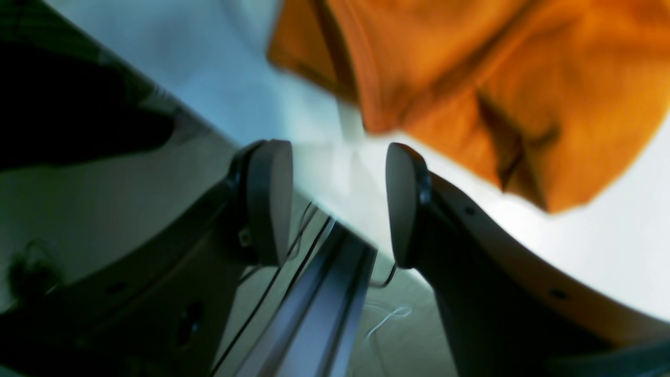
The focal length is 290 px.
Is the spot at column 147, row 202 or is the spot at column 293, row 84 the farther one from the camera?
spot at column 147, row 202
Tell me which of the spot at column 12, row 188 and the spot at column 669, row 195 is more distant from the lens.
spot at column 12, row 188
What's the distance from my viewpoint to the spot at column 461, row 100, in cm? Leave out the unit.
18.0
